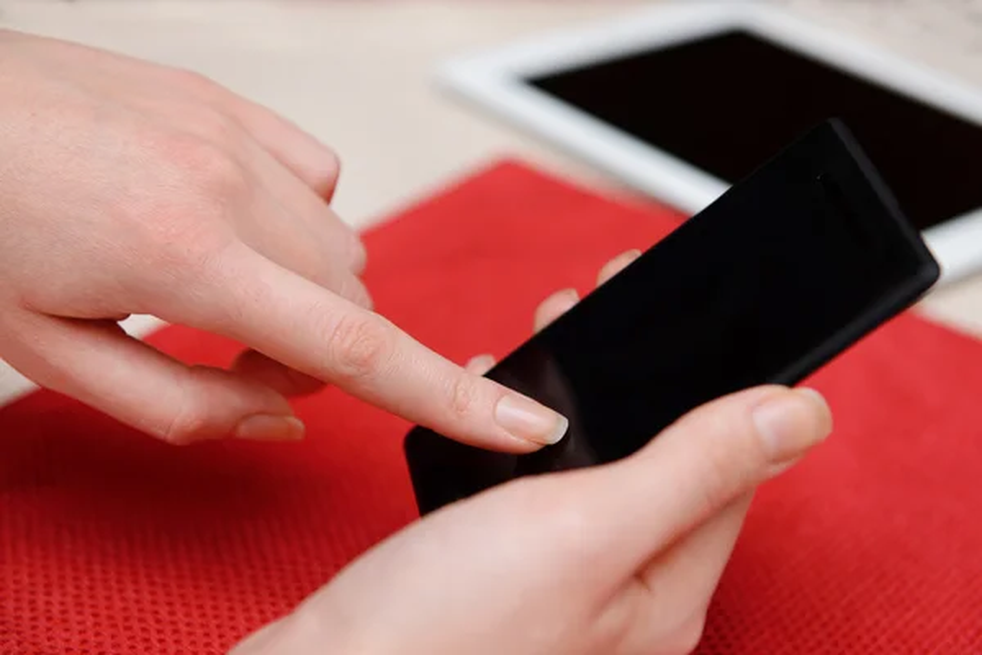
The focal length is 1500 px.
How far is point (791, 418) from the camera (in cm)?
29.9
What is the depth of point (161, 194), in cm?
33.8
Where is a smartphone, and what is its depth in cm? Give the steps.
Position in the image: (704, 316)
Edge pixels: (414, 488), (896, 203)
Size in the image = sqrt((896 - 414)^2 + (488 - 203)^2) = 560 px
True size: about 12.3 cm
Distance from the camera = focal length * true size / size in the image = 1500 * 12.3 / 560 = 32.9 cm
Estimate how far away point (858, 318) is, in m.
0.308
